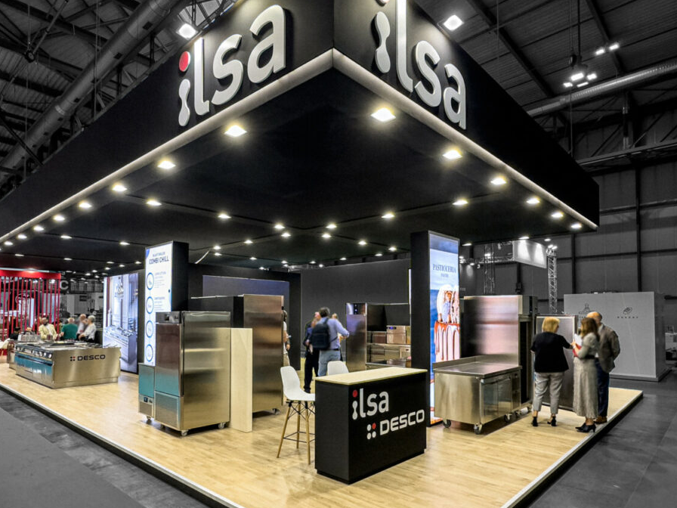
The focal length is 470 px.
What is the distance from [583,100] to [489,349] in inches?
292

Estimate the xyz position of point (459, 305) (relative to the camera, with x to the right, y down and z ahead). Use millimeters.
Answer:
(1776, 777, 7296)

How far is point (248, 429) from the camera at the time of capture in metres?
5.95

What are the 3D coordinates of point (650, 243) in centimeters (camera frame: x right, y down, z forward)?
(1119, -40, 1829)

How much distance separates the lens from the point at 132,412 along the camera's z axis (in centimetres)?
671

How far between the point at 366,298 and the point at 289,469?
37.3 ft

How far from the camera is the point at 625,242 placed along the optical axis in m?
18.6

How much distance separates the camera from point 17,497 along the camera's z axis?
11.9 ft

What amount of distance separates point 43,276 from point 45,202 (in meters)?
9.38

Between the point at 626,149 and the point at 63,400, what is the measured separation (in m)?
15.2

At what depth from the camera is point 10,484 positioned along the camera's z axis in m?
3.90

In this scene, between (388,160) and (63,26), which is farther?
(63,26)

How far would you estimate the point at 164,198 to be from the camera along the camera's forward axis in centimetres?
575

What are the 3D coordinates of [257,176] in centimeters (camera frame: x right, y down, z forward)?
(-89, -83, 499)

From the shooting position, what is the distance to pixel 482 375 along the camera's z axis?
6081mm

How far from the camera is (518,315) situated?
7.33m

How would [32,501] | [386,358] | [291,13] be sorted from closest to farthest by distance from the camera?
[291,13] → [32,501] → [386,358]

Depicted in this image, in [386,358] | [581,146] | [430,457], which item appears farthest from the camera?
[581,146]

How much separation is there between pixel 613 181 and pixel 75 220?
19.0m

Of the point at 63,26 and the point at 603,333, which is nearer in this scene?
the point at 603,333

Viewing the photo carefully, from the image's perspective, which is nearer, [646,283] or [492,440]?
[492,440]

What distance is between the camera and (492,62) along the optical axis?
11568 millimetres

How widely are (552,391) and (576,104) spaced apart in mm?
8848
